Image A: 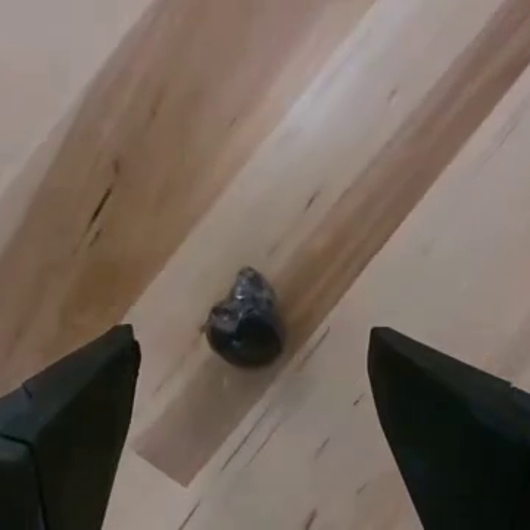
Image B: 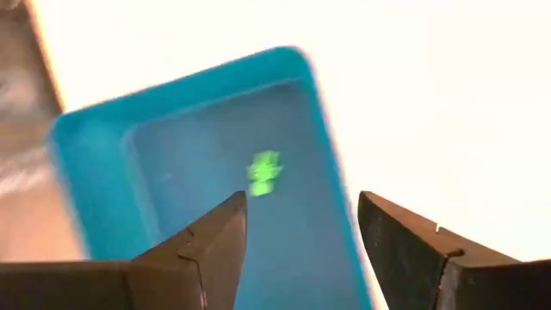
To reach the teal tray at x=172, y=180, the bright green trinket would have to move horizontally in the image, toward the left.
